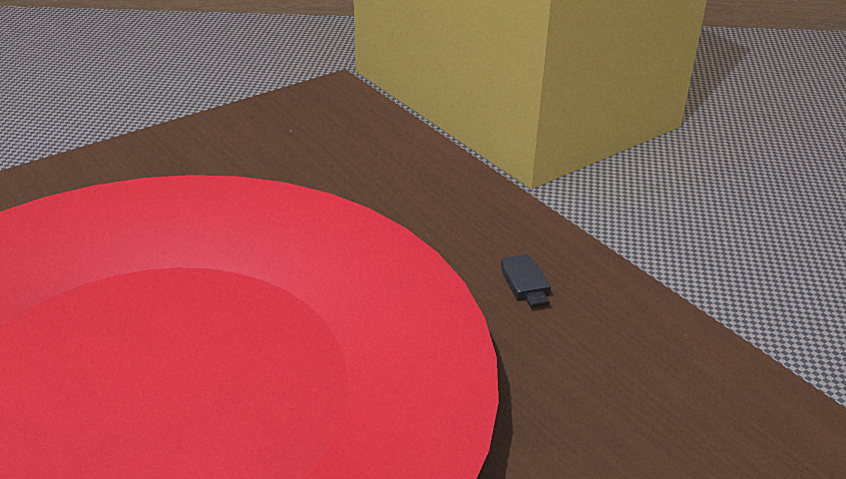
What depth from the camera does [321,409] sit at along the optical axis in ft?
1.043

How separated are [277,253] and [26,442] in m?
0.121

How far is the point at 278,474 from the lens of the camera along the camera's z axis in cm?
29.5

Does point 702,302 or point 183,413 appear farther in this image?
point 702,302

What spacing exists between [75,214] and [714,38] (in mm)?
2696

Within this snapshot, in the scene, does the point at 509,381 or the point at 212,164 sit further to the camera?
the point at 212,164

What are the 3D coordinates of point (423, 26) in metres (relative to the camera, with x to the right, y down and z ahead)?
(0.001, -0.514, 2.235)

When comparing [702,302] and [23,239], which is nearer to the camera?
[23,239]

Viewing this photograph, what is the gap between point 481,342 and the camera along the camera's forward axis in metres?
0.329

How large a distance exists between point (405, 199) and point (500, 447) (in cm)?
15.3

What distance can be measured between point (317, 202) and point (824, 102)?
239.3cm

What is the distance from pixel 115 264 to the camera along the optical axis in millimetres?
378

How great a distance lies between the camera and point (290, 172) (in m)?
0.449

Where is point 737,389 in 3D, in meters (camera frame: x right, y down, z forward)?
(0.114, 0.054, 0.335)

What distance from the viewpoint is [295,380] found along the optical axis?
32.9 cm

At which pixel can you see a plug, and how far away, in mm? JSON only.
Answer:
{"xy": [526, 280], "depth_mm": 375}

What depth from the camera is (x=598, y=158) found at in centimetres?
220.5

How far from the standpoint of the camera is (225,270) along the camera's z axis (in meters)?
0.379
